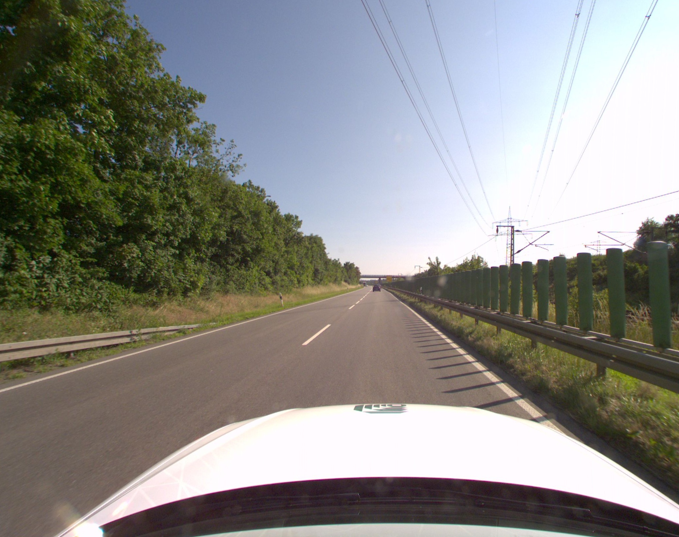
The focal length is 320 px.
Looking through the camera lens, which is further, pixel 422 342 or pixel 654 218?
pixel 654 218

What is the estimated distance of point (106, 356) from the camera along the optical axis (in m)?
7.67

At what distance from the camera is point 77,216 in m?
12.4

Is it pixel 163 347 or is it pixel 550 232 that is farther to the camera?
pixel 550 232

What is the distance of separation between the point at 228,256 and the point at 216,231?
442 cm

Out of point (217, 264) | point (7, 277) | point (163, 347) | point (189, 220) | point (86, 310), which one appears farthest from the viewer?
point (217, 264)

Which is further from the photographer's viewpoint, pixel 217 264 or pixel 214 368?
pixel 217 264

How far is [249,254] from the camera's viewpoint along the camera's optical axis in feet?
84.9

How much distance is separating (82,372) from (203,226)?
486 inches

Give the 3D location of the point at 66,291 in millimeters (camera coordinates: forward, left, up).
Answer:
(11899, 9026, -790)

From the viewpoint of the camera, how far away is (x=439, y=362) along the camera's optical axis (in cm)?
588

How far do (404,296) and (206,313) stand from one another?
78.5 ft

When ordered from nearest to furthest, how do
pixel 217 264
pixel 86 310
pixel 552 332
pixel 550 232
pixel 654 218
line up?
pixel 552 332 → pixel 86 310 → pixel 217 264 → pixel 550 232 → pixel 654 218

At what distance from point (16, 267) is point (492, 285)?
1437cm

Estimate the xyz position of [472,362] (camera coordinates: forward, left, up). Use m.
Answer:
(5.77, -2.55, -1.75)

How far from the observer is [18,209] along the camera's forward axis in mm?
10202

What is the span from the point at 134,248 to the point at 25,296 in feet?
12.1

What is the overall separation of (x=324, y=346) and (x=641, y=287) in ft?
147

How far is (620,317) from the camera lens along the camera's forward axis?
3.86 metres

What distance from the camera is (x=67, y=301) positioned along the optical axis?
11395mm

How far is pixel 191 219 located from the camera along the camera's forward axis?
17.2 m

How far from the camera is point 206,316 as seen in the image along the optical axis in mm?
15721

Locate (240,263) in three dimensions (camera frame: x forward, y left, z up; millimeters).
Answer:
(26225, 7537, 313)
